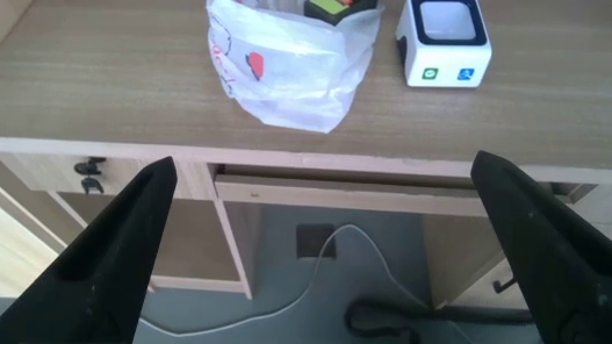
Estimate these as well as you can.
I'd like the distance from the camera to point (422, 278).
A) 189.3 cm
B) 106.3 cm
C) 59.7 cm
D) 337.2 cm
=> B
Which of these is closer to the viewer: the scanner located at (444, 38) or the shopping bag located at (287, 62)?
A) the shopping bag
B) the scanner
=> A
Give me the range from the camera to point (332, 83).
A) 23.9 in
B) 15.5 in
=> B
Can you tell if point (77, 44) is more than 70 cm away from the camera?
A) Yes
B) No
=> B
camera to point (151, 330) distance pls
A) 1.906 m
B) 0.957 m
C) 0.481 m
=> B
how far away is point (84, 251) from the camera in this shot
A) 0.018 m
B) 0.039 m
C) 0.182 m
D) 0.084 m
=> D
